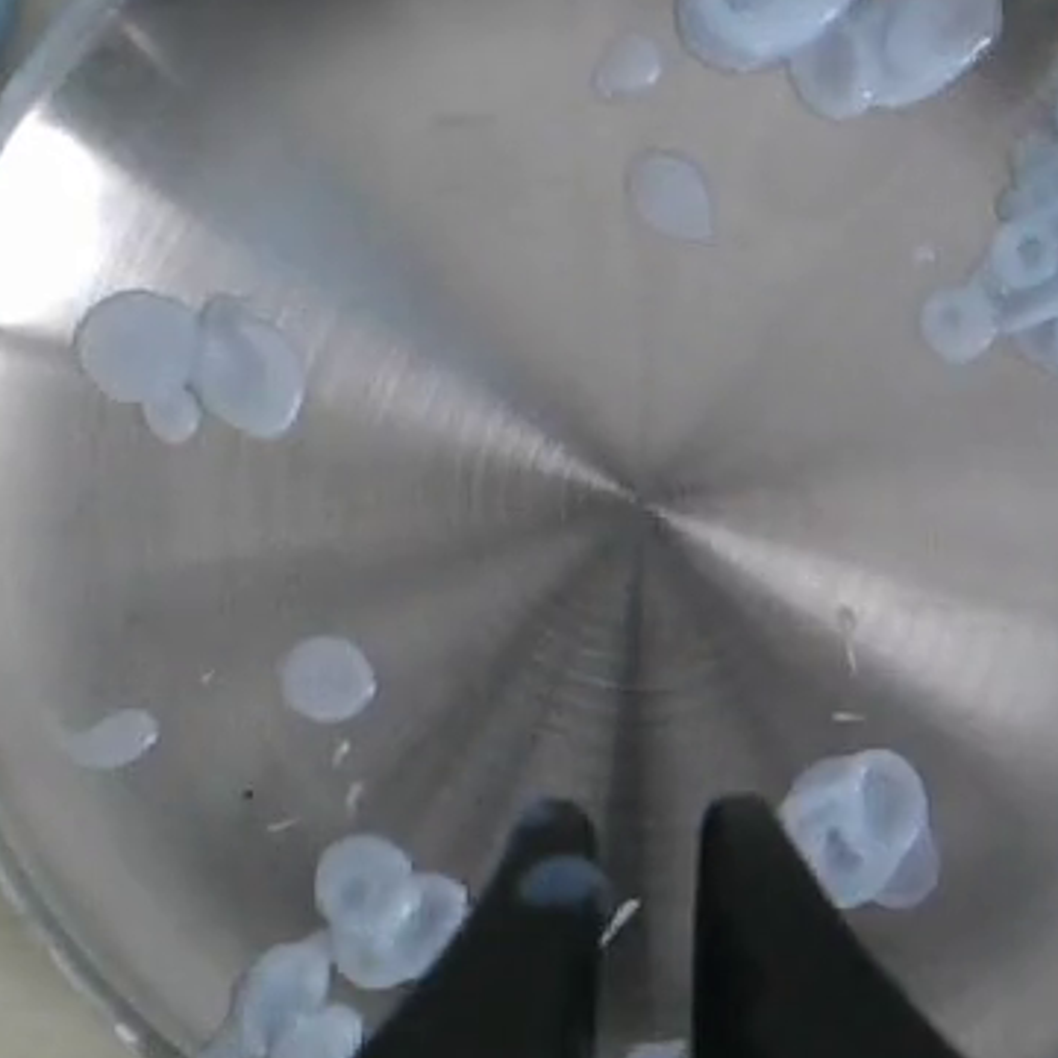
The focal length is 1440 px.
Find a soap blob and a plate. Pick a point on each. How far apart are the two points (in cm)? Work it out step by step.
Soap blob: pixel (859, 827), depth ~ 21.1 cm
Plate: pixel (642, 404), depth ~ 21.0 cm
Gap across the image ~ 6.9 cm
Depth gap = 21.1 - 21.0 = 0.1 cm
Straight-line distance = sqrt(gap across the image**2 + depth gap**2) = sqrt(6.9**2 + 0.1**2) = 6.9 cm
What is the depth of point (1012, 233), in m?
0.209
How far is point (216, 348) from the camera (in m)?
0.206
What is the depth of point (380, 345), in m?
0.209
